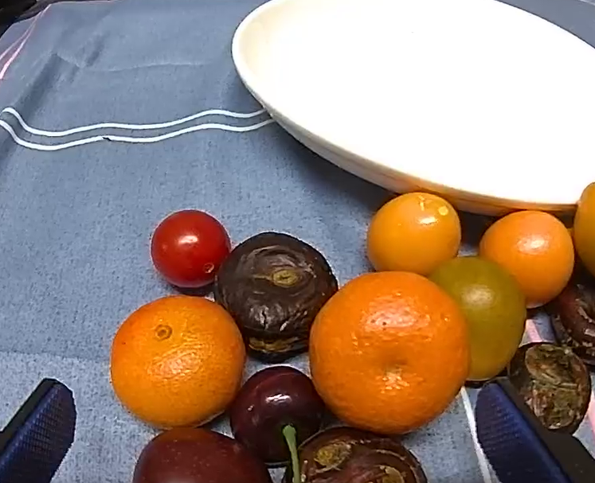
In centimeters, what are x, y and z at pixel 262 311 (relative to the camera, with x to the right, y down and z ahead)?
(-1.1, 2.2, 15.5)

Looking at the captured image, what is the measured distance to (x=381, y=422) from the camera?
0.119 m

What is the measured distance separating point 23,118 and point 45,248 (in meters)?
0.111

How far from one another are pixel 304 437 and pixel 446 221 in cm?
8.7

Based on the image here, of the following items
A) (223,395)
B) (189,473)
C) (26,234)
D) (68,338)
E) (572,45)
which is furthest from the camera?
(572,45)

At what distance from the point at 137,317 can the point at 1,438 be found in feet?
0.219

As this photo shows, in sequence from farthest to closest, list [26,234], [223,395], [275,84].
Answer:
[275,84], [26,234], [223,395]

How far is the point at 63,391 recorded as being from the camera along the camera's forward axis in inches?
3.90

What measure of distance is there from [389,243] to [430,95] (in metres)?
0.145

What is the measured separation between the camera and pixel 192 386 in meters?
0.128

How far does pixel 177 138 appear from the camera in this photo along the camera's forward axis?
24.9 cm

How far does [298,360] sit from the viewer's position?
0.532ft

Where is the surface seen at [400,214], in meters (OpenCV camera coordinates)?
(0.036, -0.010, 0.169)

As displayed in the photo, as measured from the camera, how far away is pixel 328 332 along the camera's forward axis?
4.87 inches

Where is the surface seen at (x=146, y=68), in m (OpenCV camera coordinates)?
(-0.101, -0.117, 0.306)

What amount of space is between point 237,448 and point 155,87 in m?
0.240

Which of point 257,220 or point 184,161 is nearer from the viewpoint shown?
point 257,220

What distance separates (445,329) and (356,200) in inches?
4.15

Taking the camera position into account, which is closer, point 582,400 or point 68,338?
point 582,400

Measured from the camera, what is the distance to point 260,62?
0.261 m

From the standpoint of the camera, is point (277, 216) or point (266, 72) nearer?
point (277, 216)

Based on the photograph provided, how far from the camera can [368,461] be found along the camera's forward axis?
11.9 centimetres

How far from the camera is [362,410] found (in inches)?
4.68
